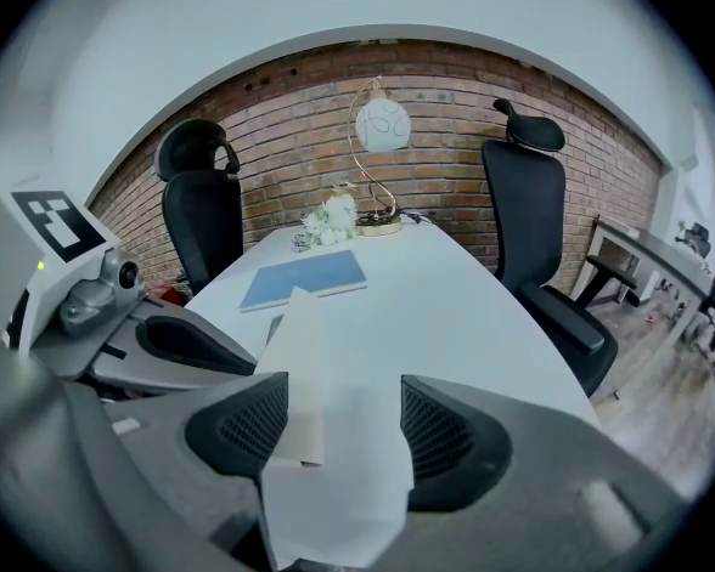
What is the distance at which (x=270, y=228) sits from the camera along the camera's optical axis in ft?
2.559

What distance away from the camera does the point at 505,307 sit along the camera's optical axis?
213mm

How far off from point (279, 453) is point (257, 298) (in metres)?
0.235

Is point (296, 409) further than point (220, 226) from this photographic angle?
No

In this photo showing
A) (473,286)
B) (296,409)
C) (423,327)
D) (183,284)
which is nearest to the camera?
(296,409)

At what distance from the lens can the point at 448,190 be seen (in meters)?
0.667

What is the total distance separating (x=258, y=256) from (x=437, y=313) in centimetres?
47.1

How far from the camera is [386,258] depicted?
37.2 cm

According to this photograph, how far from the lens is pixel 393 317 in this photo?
228mm

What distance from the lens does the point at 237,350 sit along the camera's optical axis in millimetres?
117

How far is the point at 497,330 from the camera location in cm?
18.6

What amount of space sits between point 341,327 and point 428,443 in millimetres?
171

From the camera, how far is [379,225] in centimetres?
48.7

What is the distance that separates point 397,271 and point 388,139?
11.87 inches

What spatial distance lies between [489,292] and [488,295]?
11 mm

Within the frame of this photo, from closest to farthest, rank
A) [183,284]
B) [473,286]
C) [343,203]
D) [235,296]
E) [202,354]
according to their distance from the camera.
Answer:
[202,354] → [473,286] → [235,296] → [343,203] → [183,284]

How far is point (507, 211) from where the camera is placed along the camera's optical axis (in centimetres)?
47.6

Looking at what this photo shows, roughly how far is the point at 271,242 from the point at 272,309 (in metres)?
0.403

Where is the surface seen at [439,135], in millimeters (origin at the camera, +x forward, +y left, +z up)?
(558, -319, 568)

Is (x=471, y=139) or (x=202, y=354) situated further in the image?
(x=471, y=139)

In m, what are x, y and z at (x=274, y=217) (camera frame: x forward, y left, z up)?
(0.753, 0.371, 0.309)

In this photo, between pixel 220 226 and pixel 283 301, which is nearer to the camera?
pixel 283 301

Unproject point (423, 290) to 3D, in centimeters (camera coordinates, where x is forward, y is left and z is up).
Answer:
(26.7, -9.8, -0.7)
